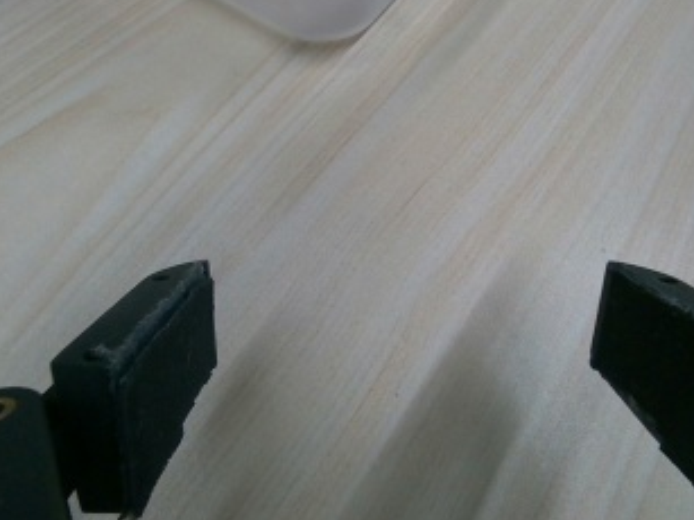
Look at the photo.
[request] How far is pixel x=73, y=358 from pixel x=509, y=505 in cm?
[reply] 9.7 centimeters.
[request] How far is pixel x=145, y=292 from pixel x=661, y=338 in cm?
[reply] 8.3 centimeters.
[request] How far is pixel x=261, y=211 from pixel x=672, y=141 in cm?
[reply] 13.3 centimeters.
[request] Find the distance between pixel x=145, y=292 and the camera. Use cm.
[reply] 7.9 centimeters.
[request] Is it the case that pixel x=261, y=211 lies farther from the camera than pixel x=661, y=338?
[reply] Yes.
